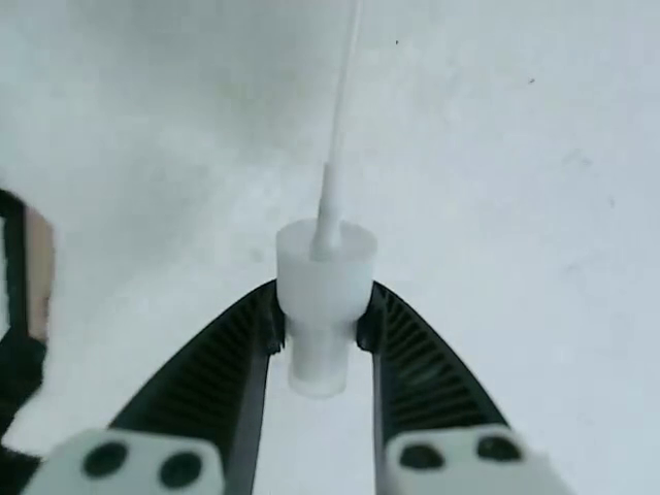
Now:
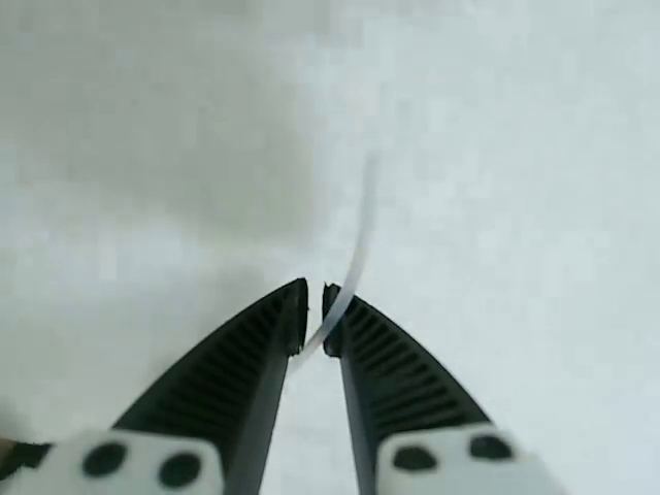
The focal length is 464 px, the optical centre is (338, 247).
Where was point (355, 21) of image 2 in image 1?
out of view
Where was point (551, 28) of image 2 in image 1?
out of view
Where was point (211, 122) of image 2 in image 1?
out of view
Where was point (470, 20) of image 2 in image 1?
out of view
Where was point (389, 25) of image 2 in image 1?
out of view
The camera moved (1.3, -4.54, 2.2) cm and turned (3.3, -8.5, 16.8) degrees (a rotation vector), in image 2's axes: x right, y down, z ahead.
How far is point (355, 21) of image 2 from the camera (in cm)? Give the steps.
Same point in image 1: out of view, so can't triangulate
Depth by eye ≈ 13.5 cm
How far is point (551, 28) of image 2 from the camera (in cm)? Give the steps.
Same point in image 1: out of view, so can't triangulate
Depth by eye ≈ 14.3 cm
